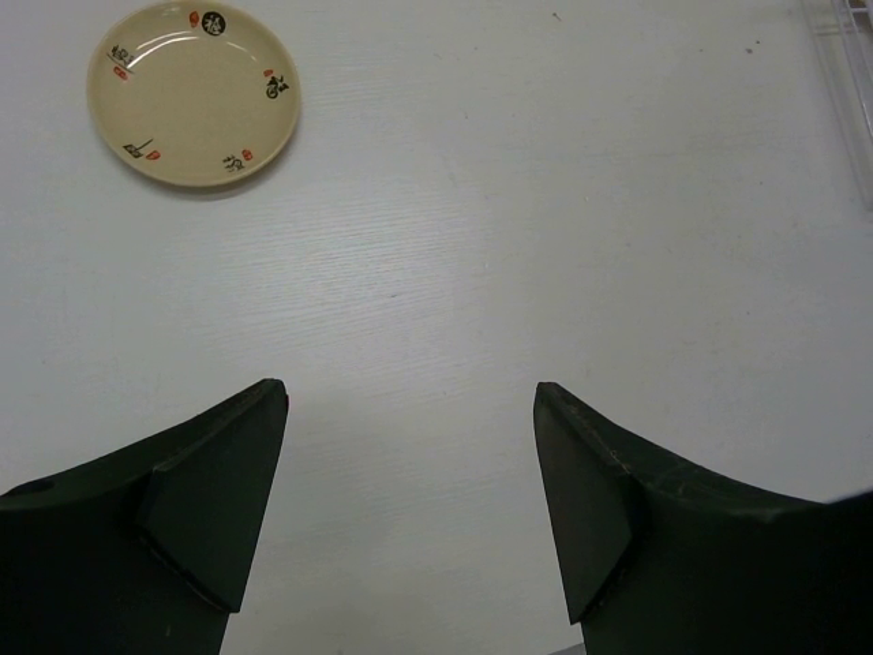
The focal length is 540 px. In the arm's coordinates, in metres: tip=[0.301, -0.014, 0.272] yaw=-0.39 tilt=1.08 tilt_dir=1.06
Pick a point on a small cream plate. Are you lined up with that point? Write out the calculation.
Small cream plate: pixel (193, 82)
Going straight down, the gripper lands at: (348, 416)
Offset right in the image ~ -0.128 m
Offset up in the image ~ 0.253 m
Image right, in the arm's axes = (cos(yaw), sin(yaw)) = (cos(-0.39), sin(-0.39)) = (0.925, -0.380)
Image up, in the arm's axes = (-sin(yaw), cos(yaw)) = (0.380, 0.925)
Move = offset right * image right + offset up * image up = -0.128 * (0.925, -0.380) + 0.253 * (0.380, 0.925) = (-0.022, 0.283) m
Goal = tip + move = (0.301, -0.014) + (-0.022, 0.283) = (0.279, 0.269) m
Length of the move = sqrt((-0.022)**2 + 0.283**2) = 0.284 m
Lined up (within 0.02 m)? 0.284 >= 0.02, so no
